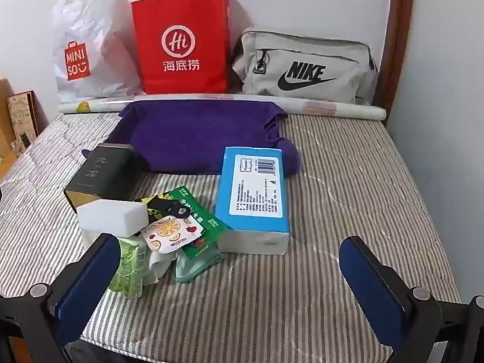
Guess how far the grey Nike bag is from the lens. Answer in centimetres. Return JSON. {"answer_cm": 58.0}
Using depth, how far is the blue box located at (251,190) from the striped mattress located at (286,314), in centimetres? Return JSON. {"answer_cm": 16.5}
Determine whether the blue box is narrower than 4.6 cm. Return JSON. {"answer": false}
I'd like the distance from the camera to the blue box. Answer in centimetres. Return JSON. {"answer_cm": 33.3}
